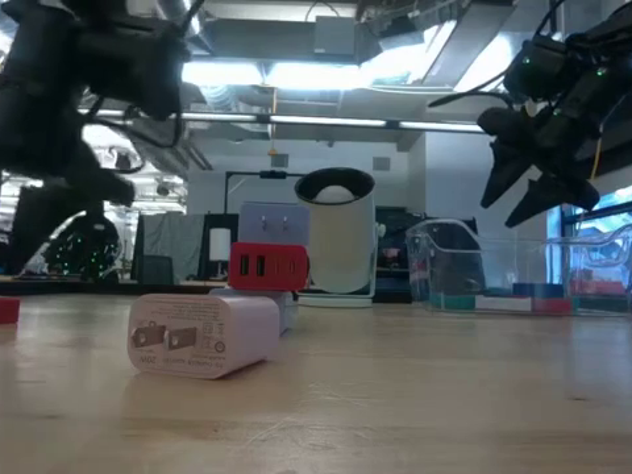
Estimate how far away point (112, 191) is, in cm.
32.3
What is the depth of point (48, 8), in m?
0.335
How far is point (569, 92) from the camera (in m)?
0.506
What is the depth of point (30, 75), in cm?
32.6
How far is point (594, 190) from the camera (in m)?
0.533
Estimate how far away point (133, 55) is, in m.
0.316
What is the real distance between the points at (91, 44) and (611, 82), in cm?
52.8
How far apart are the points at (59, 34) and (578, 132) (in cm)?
52.9
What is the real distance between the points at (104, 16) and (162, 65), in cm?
6.1
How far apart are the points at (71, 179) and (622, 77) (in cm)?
56.5
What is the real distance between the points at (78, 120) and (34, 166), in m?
0.065
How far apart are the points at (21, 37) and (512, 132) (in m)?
0.467
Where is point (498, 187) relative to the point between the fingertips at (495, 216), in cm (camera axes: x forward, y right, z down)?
-3.2, -1.1, -3.3
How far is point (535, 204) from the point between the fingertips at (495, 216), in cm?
4.9
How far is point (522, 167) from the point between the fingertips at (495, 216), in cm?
7.4
